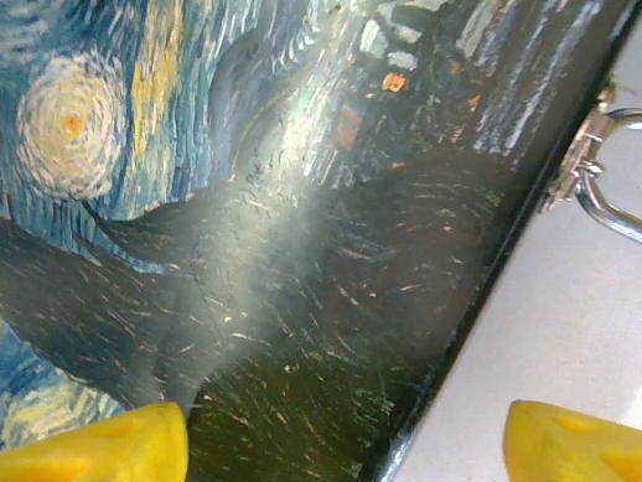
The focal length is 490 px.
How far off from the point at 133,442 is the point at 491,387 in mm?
114

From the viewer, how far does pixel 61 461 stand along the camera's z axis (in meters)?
0.073

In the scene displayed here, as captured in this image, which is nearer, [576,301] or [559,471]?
[559,471]

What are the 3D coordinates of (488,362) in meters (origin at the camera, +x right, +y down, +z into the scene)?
(0.054, 0.039, 0.153)

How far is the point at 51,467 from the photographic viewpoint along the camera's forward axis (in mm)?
73

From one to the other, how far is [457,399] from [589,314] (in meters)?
0.049

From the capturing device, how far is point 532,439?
0.261 ft

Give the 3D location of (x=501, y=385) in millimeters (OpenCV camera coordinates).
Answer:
(57, 46, 151)

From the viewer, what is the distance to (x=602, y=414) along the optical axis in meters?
0.140

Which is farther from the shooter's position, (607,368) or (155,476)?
(607,368)

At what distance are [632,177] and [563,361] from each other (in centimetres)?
5.8

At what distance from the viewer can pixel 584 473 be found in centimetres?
6.4

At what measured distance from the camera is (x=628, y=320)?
0.137 metres

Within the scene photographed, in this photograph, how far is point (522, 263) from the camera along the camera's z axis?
0.148 m

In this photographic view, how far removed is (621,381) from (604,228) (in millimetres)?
45

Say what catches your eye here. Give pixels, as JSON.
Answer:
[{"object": "painted box", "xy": [252, 198]}]

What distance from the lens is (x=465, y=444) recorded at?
0.513 feet
